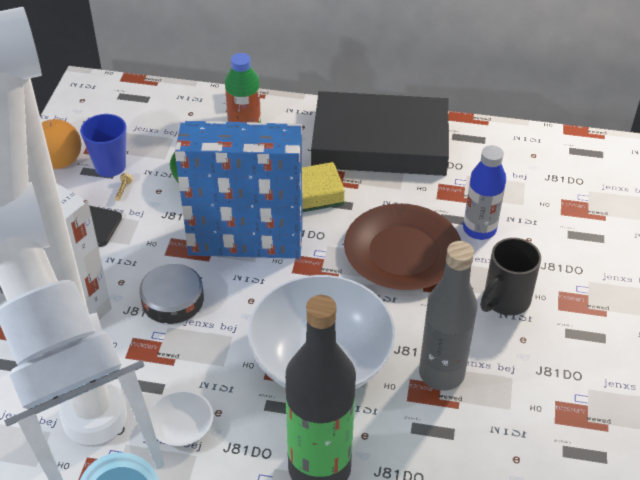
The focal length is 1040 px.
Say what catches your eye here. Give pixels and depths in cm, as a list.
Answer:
- bottle (449, 322): 122.3 cm

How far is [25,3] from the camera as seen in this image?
3.07 metres

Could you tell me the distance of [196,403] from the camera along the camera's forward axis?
1296 mm

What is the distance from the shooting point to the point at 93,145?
5.033ft

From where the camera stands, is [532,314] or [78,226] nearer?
[78,226]

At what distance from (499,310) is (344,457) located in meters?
0.34

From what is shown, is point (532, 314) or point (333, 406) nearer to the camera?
point (333, 406)

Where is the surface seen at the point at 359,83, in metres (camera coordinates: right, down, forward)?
(0.072, -0.286, 1.891)

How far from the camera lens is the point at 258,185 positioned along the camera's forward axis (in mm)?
1374

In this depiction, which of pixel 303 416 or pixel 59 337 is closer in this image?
pixel 59 337

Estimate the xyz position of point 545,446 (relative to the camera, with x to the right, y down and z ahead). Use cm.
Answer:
(27.6, 25.3, 126.8)

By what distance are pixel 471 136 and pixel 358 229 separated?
0.947 ft

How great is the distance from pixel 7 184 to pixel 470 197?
0.74m

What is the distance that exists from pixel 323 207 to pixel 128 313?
333mm

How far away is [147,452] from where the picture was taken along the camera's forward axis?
1.26m

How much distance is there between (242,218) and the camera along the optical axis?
1.42 meters

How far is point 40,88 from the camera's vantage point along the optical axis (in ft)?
9.16

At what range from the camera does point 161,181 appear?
158.5 cm
